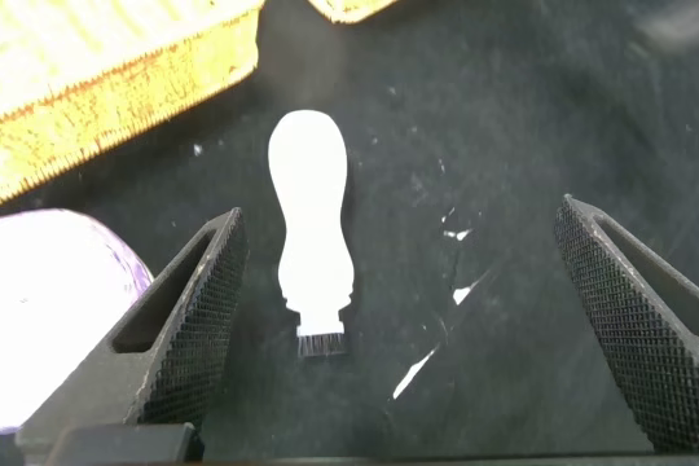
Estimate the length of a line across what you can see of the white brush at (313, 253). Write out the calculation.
Physical span ≈ 15.0 cm
Edges: (305, 110), (319, 355)
Span in the image = √((319 - 305)² + (355 - 110)²) = 245 px
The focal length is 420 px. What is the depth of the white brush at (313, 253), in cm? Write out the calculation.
Depth = focal length · physical span / span in the image = 420 · 15.0 / 245 = 25.7 cm
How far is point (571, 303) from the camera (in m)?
0.311
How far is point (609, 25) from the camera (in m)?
0.453
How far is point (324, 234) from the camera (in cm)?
24.4
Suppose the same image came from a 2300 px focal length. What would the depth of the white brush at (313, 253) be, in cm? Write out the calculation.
Depth = focal length · physical span / span in the image = 2300 · 15.0 / 245 = 140.8 cm
